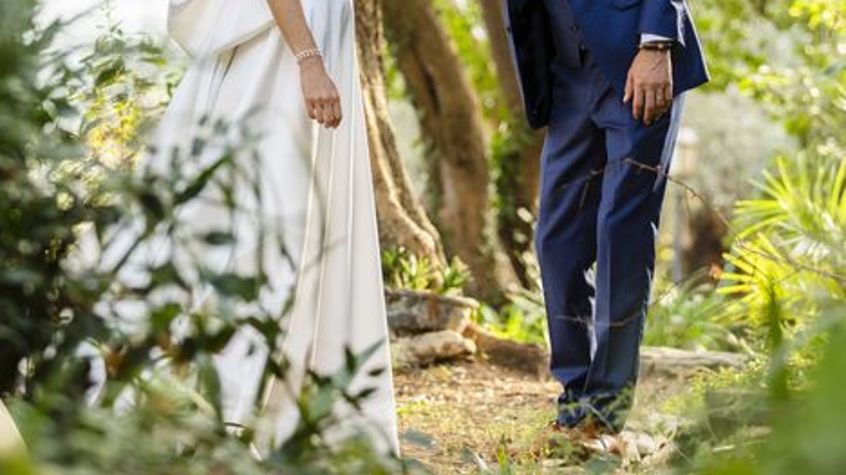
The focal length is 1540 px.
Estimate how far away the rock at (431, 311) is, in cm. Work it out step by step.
Opposite edges: (385, 300), (475, 307)
True span ≈ 37.4 cm
Apparent span = √((475 − 385)² + (307 − 300)²) = 90 px
Depth = focal length × true span / apparent span = 1540 × 37.4 / 90 = 640.0 cm
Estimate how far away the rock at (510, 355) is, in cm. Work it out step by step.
Opposite edges: (464, 334), (547, 360)
True span ≈ 37.8 cm
Apparent span = √((547 − 464)² + (360 − 334)²) = 87 px
Depth = focal length × true span / apparent span = 1540 × 37.8 / 87 = 669.1 cm
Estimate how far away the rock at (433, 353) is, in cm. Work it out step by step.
Opposite edges: (391, 356), (474, 342)
True span ≈ 34.4 cm
Apparent span = √((474 − 391)² + (356 − 342)²) = 84 px
Depth = focal length × true span / apparent span = 1540 × 34.4 / 84 = 630.7 cm
